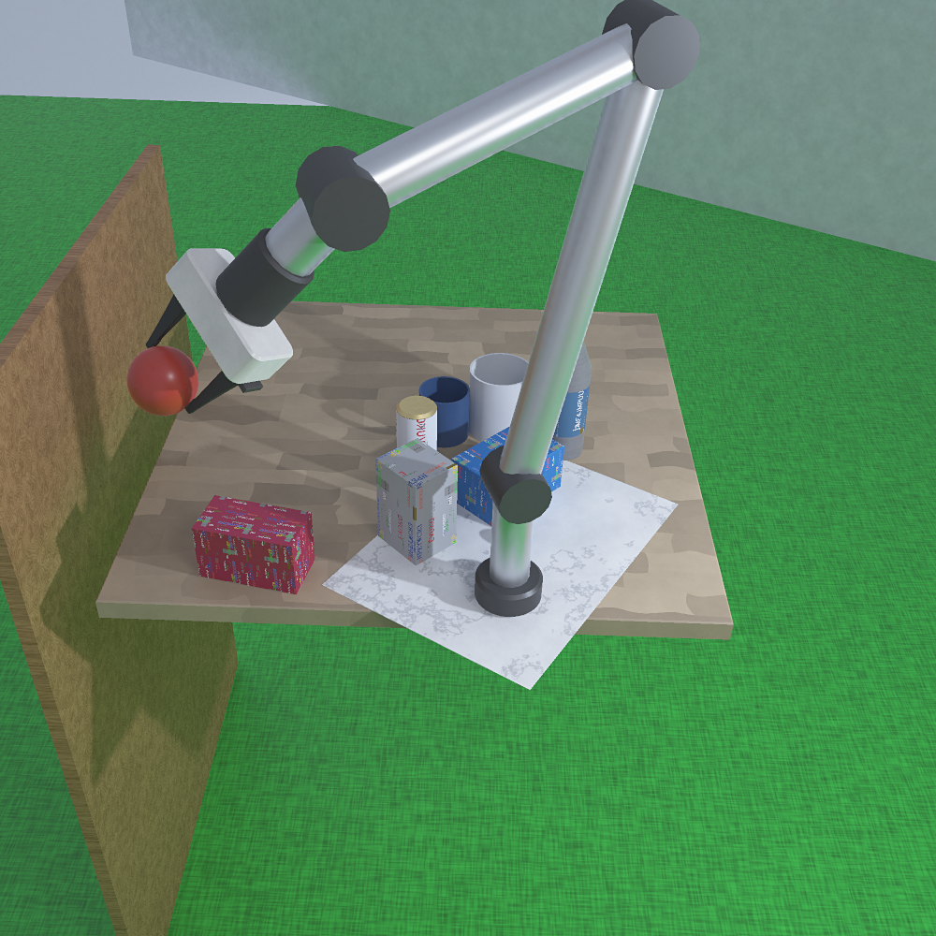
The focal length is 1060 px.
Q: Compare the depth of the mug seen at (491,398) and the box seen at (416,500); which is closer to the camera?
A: box
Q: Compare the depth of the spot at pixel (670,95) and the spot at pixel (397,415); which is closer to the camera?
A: spot at pixel (397,415)
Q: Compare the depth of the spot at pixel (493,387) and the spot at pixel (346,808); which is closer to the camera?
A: spot at pixel (493,387)
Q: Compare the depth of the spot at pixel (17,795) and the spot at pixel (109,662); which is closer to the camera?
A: spot at pixel (109,662)
